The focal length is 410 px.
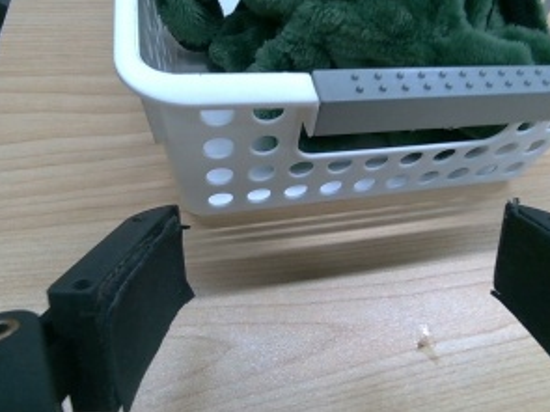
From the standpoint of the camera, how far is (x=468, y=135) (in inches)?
5.76

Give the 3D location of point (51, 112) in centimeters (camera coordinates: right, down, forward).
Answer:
(-10.1, -4.2, 18.8)

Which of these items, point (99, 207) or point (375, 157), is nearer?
point (375, 157)

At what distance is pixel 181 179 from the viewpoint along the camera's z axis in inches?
5.33

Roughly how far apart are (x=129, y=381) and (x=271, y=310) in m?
0.077

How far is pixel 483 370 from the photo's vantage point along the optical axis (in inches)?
5.46

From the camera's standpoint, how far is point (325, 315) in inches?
5.74

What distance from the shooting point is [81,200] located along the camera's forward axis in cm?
16.5

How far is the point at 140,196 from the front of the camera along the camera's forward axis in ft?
0.551

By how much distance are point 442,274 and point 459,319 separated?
18mm

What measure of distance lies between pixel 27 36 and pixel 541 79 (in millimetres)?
235

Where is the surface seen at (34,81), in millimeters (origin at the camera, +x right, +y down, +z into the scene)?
(-114, -60, 198)

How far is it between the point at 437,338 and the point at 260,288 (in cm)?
6.7

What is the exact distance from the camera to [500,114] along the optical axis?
115 millimetres

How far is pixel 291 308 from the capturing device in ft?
0.482

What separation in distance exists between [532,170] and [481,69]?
112 mm

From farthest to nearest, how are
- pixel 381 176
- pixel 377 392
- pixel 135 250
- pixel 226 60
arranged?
1. pixel 226 60
2. pixel 381 176
3. pixel 377 392
4. pixel 135 250

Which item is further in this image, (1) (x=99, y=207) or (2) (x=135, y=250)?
(1) (x=99, y=207)

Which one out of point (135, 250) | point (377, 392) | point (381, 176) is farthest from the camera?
point (381, 176)

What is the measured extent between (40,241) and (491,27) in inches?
7.48

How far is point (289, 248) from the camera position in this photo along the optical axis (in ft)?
0.525

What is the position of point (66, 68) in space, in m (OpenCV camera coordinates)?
(-0.103, -0.068, 0.205)

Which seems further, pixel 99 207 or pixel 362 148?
pixel 99 207
